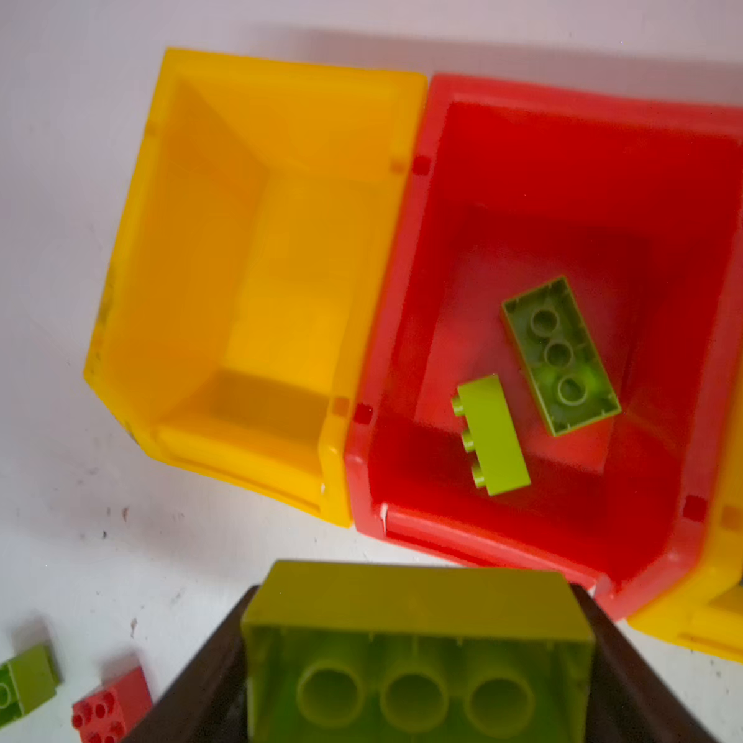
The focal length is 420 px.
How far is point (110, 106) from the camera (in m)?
0.288
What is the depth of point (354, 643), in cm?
6.2
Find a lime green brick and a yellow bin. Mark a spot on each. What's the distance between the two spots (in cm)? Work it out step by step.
Lime green brick: pixel (355, 671), depth ~ 6.0 cm
Yellow bin: pixel (251, 246), depth ~ 24.9 cm
Difference in the image plane ~ 13.8 cm
Depth difference = 24.9 - 6.0 = 18.9 cm
Total distance = sqrt(difference in the image plane**2 + depth difference**2) = sqrt(13.8**2 + 18.9**2) = 23.4 cm
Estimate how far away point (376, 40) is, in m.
0.252
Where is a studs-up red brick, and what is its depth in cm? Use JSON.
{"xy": [107, 715], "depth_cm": 23.4}
